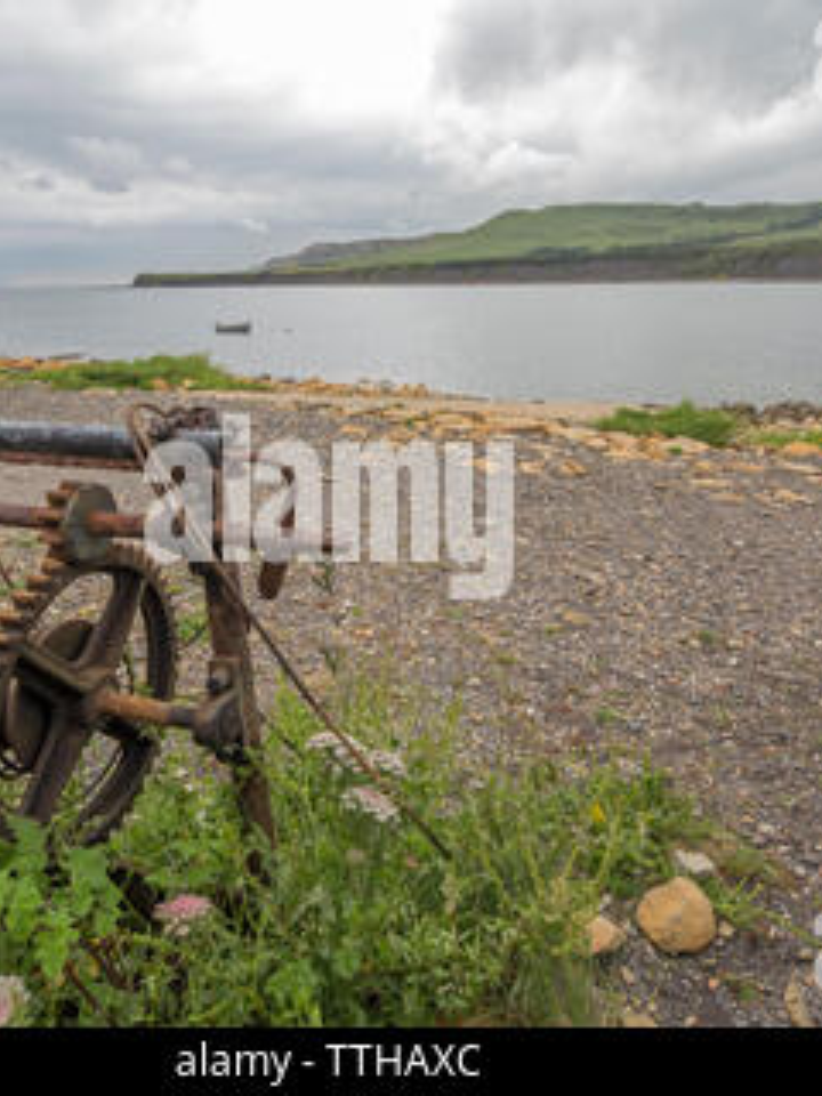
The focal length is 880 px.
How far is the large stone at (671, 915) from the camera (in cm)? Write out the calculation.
Edges: (634, 914), (716, 915)
Physical size ≈ 31.0 cm
Size in pixels = √((716 − 634)² + (915 − 914)²) = 82 px
Distance = focal length × physical size / size in pixels = 880 × 31.0 / 82 = 332.7 cm
